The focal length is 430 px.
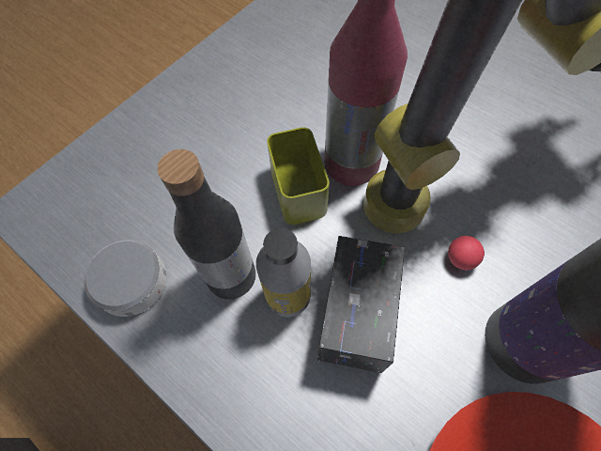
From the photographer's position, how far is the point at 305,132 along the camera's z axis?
0.53m

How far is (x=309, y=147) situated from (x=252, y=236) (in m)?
0.14

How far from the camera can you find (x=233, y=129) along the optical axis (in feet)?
2.01

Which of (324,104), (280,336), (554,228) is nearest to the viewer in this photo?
(280,336)

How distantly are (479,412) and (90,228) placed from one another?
1.635 feet

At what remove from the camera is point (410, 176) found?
411 mm

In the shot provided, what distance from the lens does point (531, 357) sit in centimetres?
39.6

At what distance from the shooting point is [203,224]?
35.3 centimetres

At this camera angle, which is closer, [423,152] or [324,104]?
[423,152]

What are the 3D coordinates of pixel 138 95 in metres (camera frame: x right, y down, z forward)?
(-0.245, -0.197, 0.645)

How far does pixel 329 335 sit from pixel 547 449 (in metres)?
0.25

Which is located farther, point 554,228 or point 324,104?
point 324,104

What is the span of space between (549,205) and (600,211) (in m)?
0.06

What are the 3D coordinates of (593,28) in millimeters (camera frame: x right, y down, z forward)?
(217, -146, 316)

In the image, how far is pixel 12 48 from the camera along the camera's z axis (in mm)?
1591

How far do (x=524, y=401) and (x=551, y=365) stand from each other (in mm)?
74

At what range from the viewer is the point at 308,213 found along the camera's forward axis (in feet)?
1.73

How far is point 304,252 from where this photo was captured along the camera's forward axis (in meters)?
0.40

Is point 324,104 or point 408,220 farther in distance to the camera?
point 324,104

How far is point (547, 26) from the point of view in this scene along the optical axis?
13.47 inches

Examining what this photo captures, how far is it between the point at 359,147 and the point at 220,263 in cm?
21.1

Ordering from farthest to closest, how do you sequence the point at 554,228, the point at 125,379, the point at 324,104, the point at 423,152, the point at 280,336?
the point at 125,379 → the point at 324,104 → the point at 554,228 → the point at 280,336 → the point at 423,152

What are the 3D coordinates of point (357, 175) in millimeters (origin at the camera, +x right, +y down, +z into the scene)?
(73, -64, 544)
